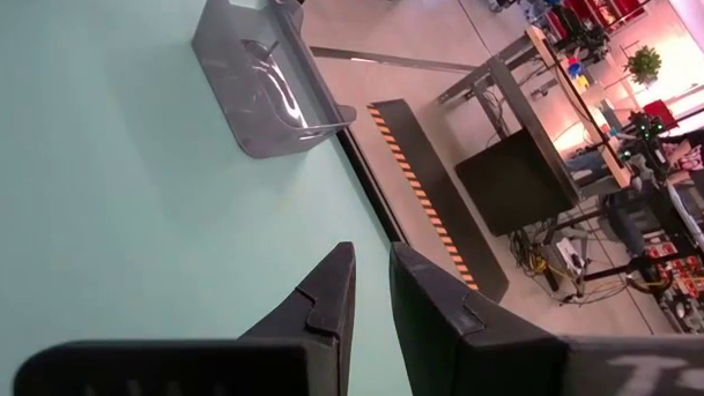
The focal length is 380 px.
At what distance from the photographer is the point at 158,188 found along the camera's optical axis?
0.36 metres

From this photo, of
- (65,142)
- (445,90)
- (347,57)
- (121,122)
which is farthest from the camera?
(445,90)

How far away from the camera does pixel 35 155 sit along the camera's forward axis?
0.994ft

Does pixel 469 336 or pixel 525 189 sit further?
pixel 525 189

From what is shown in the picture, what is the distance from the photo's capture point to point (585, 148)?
2736 millimetres

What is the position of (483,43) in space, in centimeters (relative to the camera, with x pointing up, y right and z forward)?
(166.8, 141.9, 405.4)

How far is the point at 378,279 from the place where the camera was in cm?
51.4

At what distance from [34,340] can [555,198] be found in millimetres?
2859

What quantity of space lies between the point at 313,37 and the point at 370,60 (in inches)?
22.25

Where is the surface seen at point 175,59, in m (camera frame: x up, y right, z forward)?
(0.166, -0.211, 0.442)

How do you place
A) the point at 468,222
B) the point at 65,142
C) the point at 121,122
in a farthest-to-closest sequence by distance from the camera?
1. the point at 468,222
2. the point at 121,122
3. the point at 65,142

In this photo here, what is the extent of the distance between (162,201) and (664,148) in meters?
3.67

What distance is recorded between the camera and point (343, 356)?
6.2 cm

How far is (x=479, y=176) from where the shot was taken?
283.1cm

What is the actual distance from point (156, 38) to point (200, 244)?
257 mm

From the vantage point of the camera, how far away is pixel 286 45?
0.53 meters

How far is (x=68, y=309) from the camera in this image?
0.28 m

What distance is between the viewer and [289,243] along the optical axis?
1.445 ft

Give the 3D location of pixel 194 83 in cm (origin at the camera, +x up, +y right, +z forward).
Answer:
(13.7, -18.9, 44.6)

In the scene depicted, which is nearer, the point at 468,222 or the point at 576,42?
the point at 468,222

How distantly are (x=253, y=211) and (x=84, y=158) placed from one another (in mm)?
168

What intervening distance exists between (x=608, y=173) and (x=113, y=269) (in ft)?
10.41

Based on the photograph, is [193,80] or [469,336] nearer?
[469,336]
